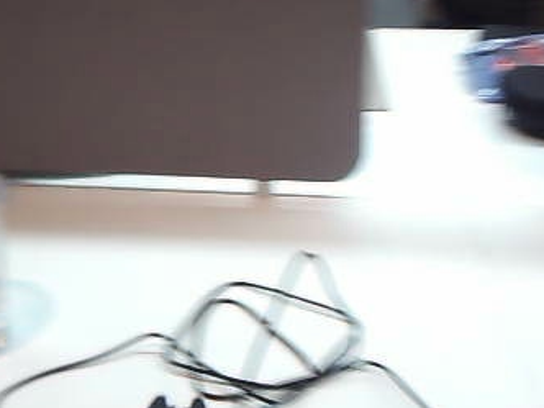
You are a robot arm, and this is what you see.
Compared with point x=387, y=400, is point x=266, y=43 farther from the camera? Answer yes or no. yes
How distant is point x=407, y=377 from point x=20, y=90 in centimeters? Roughly 45.6 centimetres in a straight line.
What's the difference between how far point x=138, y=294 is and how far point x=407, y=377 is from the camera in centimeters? My estimate is 8.3 centimetres.
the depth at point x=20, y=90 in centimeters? It's about 72.5 centimetres away.
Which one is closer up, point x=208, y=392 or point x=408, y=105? Point x=208, y=392, by the look of it.
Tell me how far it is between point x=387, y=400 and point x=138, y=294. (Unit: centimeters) Estimated: 21.8 centimetres.
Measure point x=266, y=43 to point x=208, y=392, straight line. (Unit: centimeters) They're about 32.5 centimetres apart.
